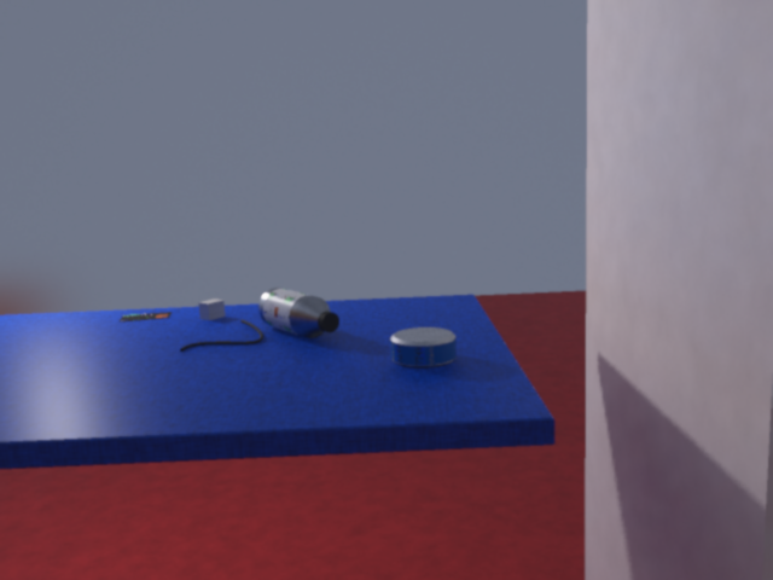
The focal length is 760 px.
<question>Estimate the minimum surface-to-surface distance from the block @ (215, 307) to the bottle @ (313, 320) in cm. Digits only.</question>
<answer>13.1</answer>
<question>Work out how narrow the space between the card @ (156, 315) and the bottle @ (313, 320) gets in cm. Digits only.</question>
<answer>21.7</answer>
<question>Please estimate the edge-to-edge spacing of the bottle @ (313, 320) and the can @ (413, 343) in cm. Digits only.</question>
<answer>12.2</answer>
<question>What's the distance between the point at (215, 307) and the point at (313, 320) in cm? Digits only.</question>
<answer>27.6</answer>
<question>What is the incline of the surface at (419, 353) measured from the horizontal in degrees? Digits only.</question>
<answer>90</answer>
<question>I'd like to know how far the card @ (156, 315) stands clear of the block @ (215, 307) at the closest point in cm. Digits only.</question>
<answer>6.3</answer>
